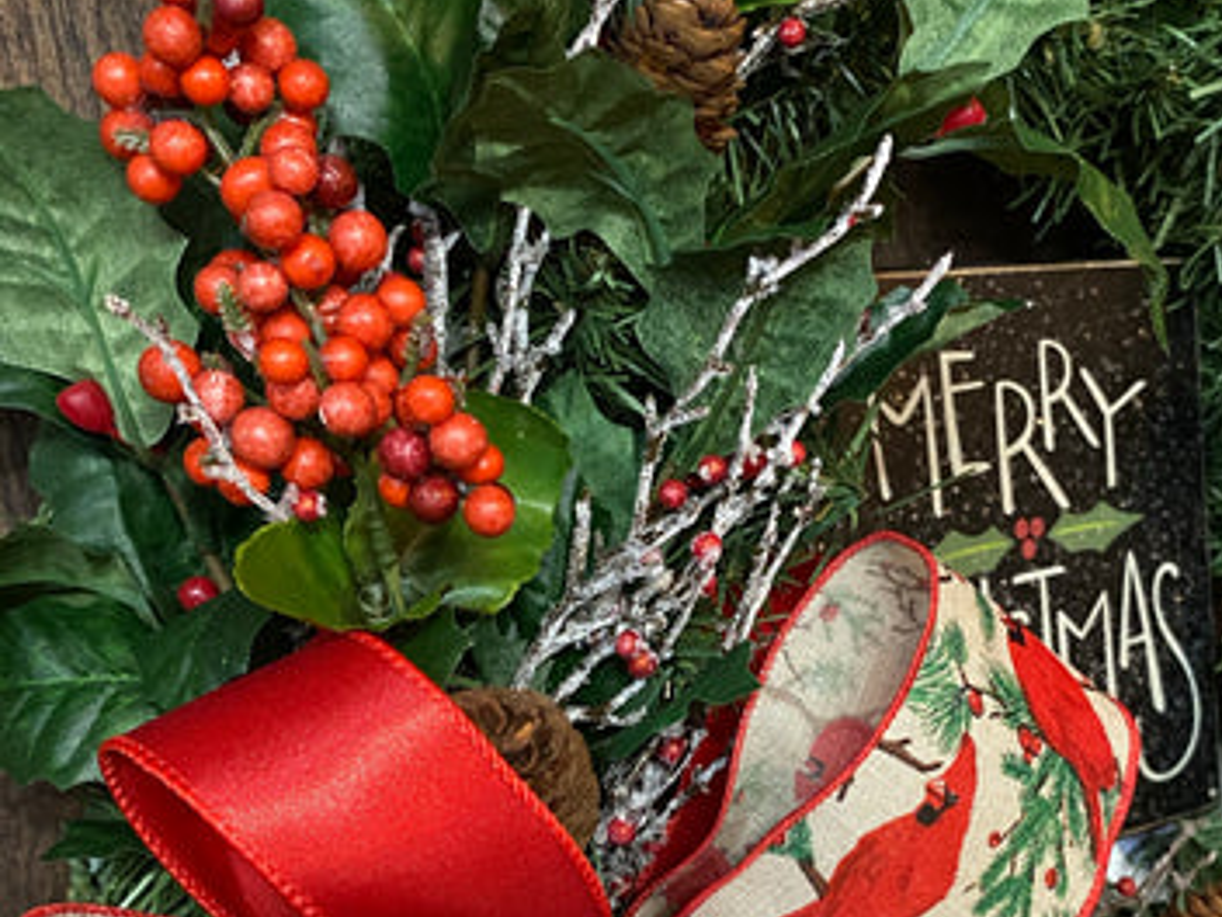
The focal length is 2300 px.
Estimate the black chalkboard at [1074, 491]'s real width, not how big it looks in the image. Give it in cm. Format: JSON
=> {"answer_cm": 8.3}
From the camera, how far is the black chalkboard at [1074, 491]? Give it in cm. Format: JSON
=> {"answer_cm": 55.6}
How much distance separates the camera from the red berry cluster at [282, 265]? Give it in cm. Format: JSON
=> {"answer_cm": 38.4}
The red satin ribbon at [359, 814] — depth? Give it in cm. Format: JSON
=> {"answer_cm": 37.7}
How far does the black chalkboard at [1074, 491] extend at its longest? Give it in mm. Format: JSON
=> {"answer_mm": 140}
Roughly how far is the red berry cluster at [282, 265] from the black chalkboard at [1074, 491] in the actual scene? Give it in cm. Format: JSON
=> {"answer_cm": 23.3}
